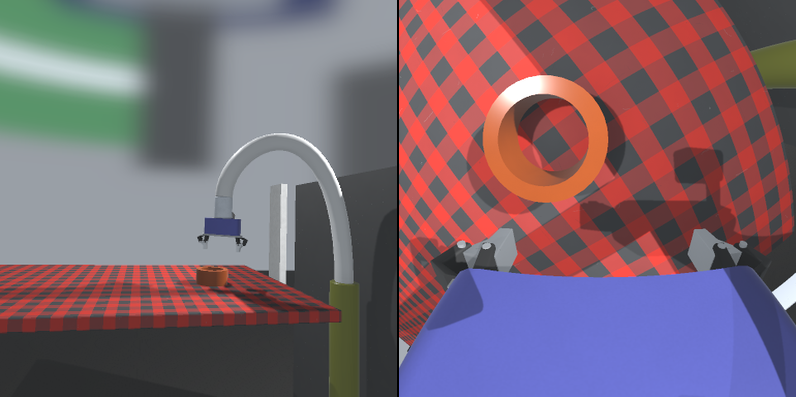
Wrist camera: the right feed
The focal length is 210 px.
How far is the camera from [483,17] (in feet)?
0.479

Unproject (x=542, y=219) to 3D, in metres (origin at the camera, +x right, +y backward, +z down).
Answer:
(-0.064, -0.239, 0.025)

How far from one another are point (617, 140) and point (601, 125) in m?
0.054

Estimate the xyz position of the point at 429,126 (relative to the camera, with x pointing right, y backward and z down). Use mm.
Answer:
(-207, -191, -89)

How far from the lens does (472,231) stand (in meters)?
0.247

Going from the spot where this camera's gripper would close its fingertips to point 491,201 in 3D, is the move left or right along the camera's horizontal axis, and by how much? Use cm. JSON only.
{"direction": "left", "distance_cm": 13.1}

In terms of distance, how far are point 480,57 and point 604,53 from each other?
13.2 cm

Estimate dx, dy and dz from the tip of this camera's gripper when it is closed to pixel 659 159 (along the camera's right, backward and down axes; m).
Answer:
(0.061, -0.099, -0.067)

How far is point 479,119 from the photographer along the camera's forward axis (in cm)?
19.3

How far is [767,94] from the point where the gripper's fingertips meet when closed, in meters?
0.264

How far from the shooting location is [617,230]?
245 mm

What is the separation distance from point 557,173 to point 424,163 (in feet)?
0.612

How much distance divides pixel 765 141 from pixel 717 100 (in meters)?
0.090

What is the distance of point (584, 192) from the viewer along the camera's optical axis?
226 millimetres

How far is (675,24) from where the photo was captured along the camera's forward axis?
15.5cm

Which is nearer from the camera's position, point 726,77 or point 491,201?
point 726,77

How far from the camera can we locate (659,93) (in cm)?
18.6

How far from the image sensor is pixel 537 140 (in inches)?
8.03

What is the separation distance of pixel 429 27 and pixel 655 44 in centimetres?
27.7

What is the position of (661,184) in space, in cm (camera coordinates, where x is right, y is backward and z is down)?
(7.0, -22.3, -1.5)

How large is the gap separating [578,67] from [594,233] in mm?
182

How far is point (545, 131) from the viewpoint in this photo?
201 mm
